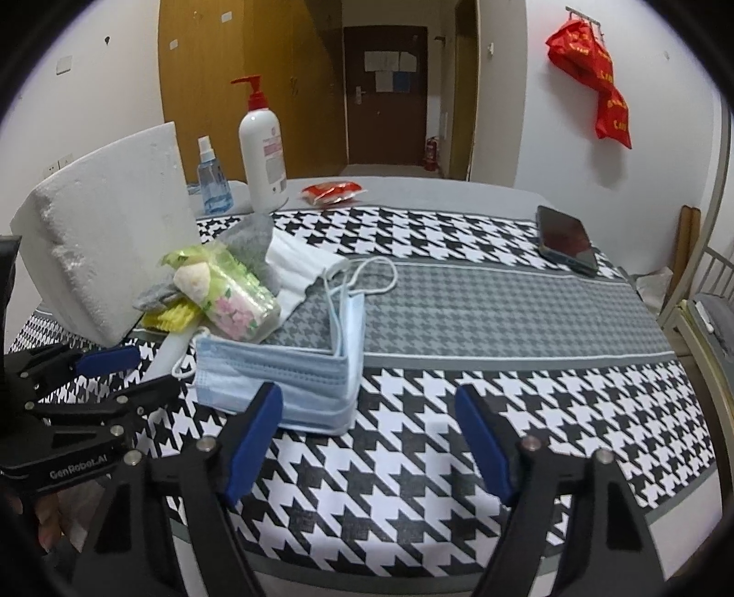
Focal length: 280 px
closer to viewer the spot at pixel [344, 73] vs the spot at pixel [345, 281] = The spot at pixel [345, 281]
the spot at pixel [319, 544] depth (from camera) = 9.0 centimeters
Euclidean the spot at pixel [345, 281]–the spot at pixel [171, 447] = 17.2 centimeters
